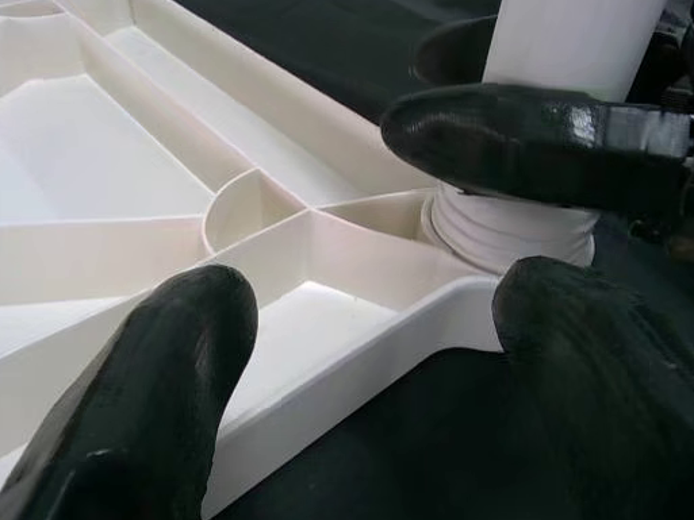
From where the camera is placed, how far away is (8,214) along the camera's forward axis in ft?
0.624

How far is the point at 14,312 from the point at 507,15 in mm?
155

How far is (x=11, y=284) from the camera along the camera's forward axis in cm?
15.7

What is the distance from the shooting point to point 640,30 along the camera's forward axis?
0.116 m

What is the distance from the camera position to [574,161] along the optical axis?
0.118 m

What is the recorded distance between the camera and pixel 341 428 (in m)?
0.148

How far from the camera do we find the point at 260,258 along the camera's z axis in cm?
15.6

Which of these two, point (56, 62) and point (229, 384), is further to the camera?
point (56, 62)

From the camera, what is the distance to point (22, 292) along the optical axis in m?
0.158

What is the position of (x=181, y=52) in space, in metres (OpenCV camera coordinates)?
(-0.083, -0.105, 0.270)

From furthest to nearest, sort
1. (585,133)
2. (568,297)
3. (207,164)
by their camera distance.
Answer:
(207,164)
(585,133)
(568,297)

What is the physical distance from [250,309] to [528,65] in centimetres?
8.3

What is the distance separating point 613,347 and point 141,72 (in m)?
0.222

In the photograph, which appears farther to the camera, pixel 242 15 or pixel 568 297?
pixel 242 15

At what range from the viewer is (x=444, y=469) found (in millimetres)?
143

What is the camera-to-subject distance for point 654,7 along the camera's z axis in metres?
0.114

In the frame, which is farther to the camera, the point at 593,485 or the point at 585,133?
the point at 585,133

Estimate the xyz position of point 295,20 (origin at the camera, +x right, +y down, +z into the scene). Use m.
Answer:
(-0.031, -0.145, 0.328)

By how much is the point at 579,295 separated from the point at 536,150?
0.050 metres

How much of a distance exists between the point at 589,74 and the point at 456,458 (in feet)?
0.327

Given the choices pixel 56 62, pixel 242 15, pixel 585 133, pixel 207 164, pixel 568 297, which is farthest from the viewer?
pixel 242 15

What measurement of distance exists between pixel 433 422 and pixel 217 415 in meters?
0.084

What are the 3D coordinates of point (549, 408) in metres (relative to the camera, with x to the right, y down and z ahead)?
(0.031, 0.022, 0.083)
